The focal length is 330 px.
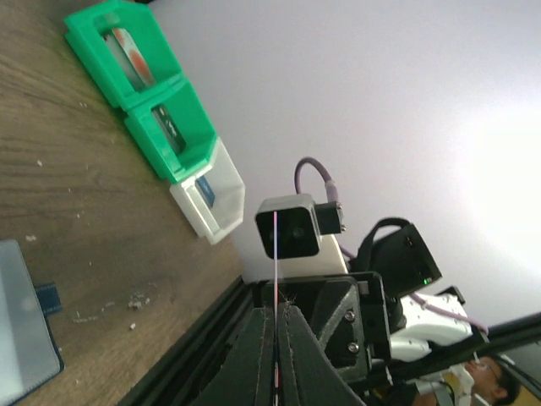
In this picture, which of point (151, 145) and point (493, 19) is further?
point (493, 19)

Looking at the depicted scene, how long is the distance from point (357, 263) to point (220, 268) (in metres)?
0.351

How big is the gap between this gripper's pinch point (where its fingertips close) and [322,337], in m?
0.107

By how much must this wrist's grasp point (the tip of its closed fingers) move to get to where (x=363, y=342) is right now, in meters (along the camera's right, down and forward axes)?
(0.060, 0.059, 0.129)

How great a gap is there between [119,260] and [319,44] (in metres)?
0.632

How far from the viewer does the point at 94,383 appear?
0.883 feet

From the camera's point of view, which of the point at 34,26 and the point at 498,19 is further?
the point at 498,19

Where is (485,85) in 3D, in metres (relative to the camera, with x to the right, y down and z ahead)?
(0.448, -0.254, 0.693)

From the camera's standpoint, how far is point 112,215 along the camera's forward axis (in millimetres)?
374

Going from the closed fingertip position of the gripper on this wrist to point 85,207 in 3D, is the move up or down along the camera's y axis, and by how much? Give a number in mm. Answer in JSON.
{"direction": "up", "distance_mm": 33}

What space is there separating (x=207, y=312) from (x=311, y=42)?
0.612 metres

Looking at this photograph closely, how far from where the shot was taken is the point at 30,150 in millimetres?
298

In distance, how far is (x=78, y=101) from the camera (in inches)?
15.51

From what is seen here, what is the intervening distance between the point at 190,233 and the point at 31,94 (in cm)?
29.0

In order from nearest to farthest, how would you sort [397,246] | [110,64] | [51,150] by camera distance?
[397,246] → [51,150] → [110,64]

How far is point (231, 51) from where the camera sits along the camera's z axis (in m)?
0.772

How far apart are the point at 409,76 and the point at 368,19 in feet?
0.506

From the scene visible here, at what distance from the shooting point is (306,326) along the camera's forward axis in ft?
0.250

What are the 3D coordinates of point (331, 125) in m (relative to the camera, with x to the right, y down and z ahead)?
(0.130, -0.181, 0.747)

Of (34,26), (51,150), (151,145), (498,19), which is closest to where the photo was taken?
(51,150)

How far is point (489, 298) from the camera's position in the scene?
72.0 centimetres

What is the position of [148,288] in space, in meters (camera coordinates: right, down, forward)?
(-0.147, 0.096, 0.386)

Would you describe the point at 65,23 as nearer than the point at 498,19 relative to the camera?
Yes

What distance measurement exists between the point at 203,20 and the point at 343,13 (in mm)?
326

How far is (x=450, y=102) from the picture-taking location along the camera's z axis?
27.77 inches

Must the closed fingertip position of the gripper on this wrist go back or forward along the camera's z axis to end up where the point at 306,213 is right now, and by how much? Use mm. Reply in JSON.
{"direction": "forward", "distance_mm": 137}

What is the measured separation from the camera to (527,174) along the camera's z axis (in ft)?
2.266
